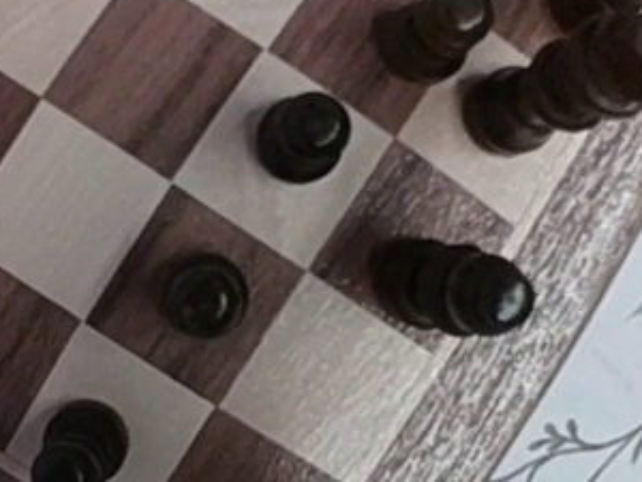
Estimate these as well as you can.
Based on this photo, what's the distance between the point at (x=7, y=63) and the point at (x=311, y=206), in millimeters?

Close to 64 mm.

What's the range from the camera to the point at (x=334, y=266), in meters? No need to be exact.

Approximately 0.14 m.

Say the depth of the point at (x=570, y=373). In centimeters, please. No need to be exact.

17 cm, roughly.

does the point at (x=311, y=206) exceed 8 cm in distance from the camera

yes

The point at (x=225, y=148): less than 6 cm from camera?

no

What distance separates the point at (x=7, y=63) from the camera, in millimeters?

Approximately 127 mm.

